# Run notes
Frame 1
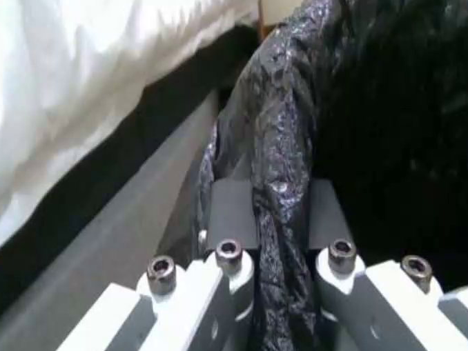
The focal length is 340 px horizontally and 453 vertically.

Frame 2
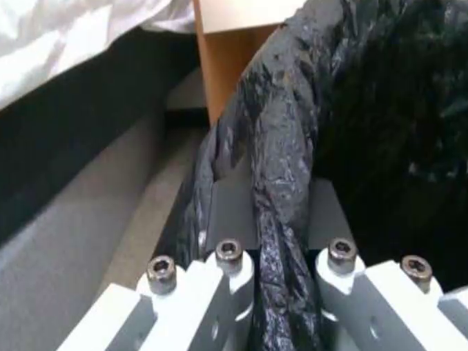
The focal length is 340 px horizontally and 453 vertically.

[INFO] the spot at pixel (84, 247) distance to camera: 21.7 inches
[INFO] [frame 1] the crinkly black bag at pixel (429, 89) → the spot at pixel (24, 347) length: 17.7 inches
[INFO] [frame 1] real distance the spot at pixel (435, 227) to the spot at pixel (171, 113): 24.2 inches
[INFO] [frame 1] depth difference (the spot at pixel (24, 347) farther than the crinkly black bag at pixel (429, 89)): 8.3 inches
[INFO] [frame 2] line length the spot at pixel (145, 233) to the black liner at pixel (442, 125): 23.8 inches
